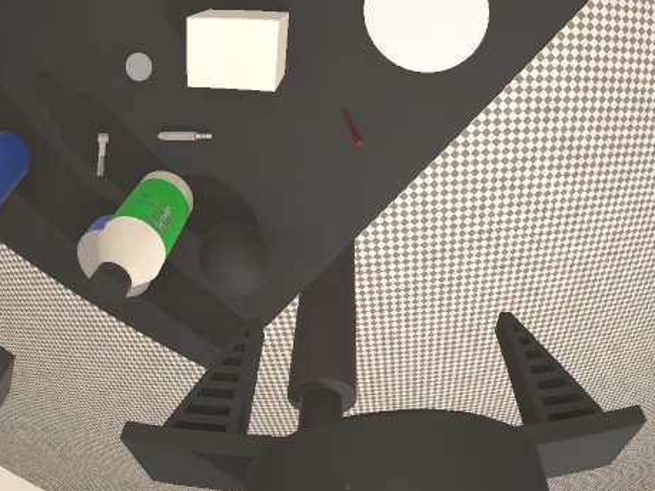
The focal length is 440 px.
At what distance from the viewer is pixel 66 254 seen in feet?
1.44

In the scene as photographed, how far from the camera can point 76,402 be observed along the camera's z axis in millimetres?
1916

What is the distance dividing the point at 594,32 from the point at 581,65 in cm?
9.4

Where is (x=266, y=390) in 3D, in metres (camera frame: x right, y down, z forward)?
(-0.247, 0.584, 1.688)

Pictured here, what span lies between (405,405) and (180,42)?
170.2 centimetres

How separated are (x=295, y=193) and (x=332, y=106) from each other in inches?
3.44

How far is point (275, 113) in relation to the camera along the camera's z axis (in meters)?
0.34

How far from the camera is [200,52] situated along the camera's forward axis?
0.26 meters

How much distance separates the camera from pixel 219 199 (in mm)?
391

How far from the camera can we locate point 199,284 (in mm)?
453

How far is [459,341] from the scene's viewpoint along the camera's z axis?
4.855ft

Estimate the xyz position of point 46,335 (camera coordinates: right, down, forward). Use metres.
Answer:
(-1.224, 0.403, 1.605)

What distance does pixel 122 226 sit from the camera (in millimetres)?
301

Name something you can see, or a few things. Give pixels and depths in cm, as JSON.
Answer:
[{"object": "block", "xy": [236, 49], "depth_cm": 26.2}, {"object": "coin", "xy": [139, 66], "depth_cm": 31.6}, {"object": "bolt", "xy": [353, 130], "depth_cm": 34.2}, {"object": "plug", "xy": [182, 135], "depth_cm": 34.7}, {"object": "coaster", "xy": [426, 10], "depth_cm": 28.3}, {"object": "bottle", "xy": [140, 235], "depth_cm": 30.5}]

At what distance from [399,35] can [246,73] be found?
0.388 feet
